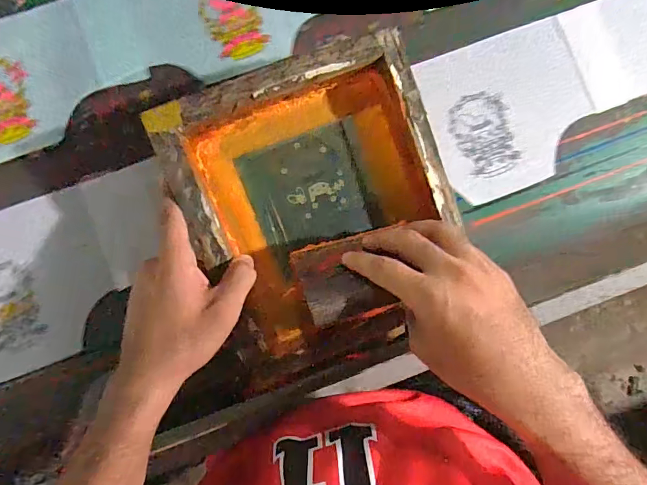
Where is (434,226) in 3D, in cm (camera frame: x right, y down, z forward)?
(8.5, -1.2, 33.5)

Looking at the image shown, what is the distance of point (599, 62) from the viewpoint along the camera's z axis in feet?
1.46

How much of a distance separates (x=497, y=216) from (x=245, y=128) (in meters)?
0.26

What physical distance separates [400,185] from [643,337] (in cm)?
140.4

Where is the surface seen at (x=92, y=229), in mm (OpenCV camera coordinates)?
(-223, -12, 424)

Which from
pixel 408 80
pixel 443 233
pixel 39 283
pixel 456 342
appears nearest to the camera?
pixel 456 342

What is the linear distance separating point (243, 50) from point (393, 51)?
15.7cm

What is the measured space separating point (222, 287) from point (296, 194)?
115mm

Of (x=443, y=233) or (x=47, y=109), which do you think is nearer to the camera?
(x=443, y=233)

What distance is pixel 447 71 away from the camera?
447mm

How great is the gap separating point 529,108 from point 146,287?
0.40 metres

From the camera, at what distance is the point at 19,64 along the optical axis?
0.43m

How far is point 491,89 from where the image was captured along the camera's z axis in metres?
0.44

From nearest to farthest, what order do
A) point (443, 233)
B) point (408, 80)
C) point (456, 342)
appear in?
point (456, 342), point (443, 233), point (408, 80)

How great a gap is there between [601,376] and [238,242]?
4.779 ft

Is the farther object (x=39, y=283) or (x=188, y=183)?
(x=39, y=283)

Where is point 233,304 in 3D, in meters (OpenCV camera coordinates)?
(-0.072, 0.049, 0.349)

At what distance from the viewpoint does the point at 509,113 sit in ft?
1.45

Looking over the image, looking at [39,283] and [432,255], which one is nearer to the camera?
[432,255]

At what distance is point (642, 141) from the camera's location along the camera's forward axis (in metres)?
0.45

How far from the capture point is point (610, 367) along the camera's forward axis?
1.39 meters

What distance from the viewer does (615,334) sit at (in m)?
1.39

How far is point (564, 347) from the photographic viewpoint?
1.37 metres
